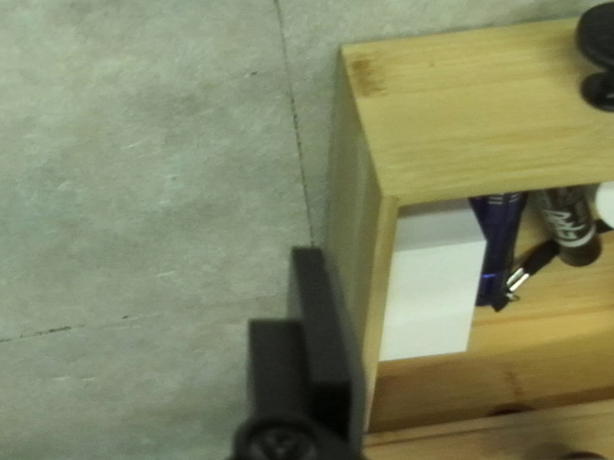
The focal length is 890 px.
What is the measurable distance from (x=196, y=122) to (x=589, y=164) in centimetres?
13.6

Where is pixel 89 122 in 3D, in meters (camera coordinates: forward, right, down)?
(0.317, -0.079, -0.039)

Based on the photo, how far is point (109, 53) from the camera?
293 mm

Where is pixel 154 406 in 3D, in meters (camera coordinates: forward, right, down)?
(0.507, -0.088, 0.103)

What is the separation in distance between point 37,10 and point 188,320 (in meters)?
0.200

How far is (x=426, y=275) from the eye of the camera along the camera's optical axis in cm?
33.1

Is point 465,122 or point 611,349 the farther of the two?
point 611,349

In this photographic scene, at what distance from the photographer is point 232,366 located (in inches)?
18.99

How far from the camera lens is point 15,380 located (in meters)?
0.458

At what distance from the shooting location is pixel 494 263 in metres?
0.378

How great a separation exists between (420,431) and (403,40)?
0.166m

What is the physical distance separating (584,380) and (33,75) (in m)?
0.273

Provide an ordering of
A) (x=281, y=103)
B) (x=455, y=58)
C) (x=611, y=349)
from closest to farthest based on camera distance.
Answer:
(x=455, y=58), (x=281, y=103), (x=611, y=349)

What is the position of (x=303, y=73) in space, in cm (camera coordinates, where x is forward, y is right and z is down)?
(31.7, -0.2, -5.5)

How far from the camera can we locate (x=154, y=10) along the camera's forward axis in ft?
0.926

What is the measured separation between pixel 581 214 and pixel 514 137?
0.110m

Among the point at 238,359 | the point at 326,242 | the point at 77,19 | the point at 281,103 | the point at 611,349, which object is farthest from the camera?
the point at 238,359

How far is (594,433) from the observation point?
37.6 cm

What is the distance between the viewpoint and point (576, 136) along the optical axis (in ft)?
0.913

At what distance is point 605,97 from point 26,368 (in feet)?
1.015

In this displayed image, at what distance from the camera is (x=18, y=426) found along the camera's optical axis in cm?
50.2
